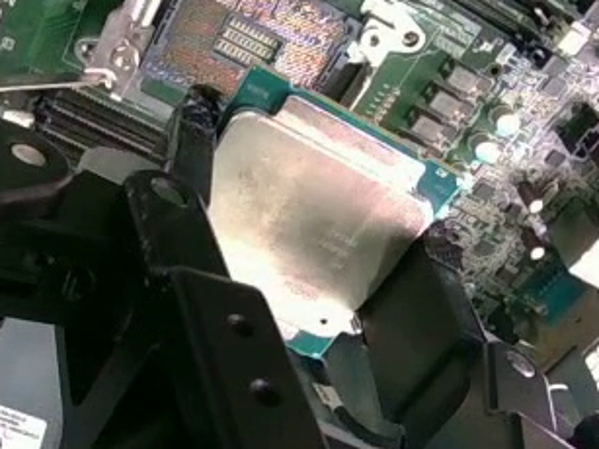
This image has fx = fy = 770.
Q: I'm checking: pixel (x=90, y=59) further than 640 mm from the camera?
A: no
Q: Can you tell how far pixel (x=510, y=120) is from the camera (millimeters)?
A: 274 mm
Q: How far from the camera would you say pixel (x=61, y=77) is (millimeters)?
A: 264 mm
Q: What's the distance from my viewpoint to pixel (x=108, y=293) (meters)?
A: 0.106 m
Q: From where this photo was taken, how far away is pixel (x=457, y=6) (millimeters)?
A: 258 mm
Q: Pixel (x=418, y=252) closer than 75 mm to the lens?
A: no
